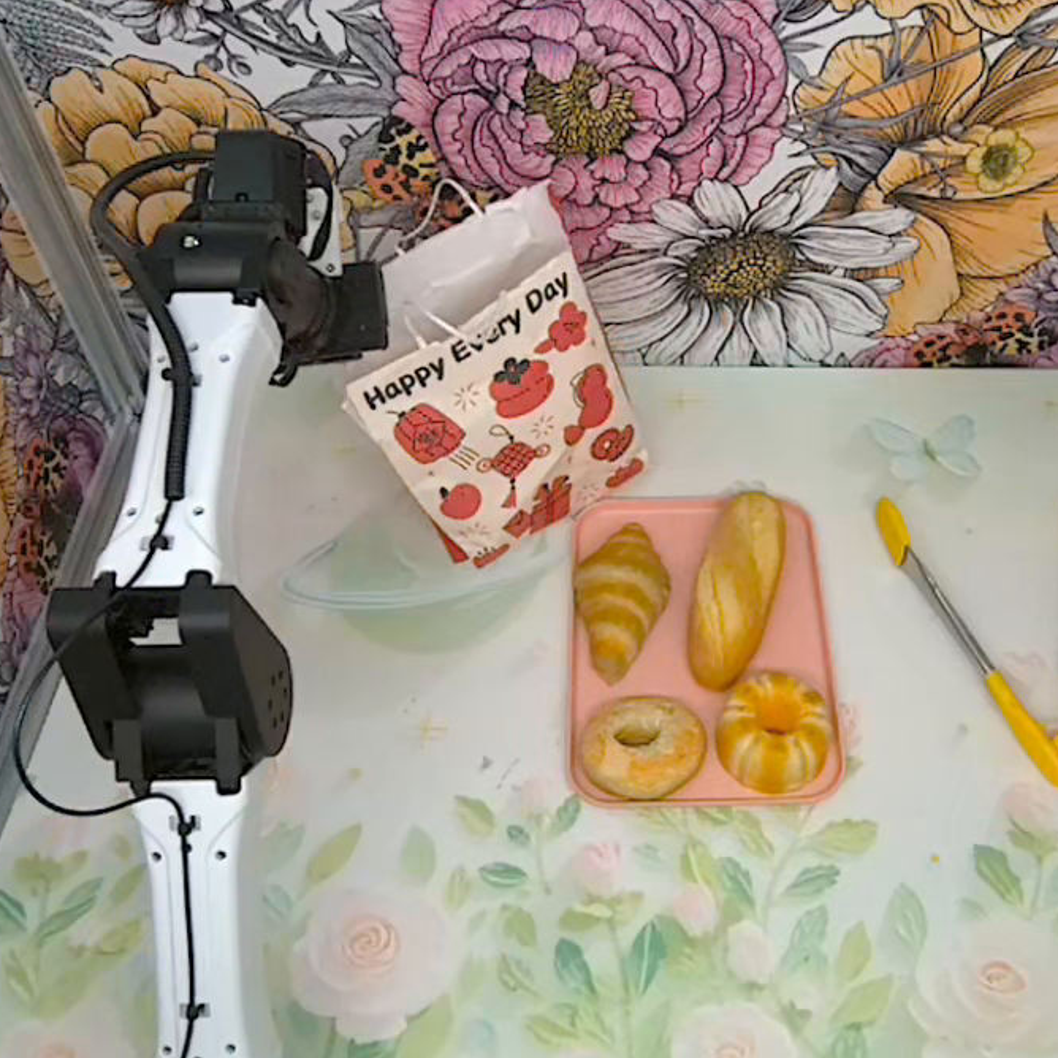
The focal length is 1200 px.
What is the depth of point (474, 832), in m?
0.931
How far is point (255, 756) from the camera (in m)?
0.645
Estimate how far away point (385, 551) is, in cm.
110.4
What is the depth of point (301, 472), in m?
1.188
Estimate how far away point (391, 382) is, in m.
0.922
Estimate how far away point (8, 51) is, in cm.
99.4
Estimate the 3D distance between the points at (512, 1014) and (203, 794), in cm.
32.5
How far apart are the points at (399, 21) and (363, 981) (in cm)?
74.0
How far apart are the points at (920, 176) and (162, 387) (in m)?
0.711
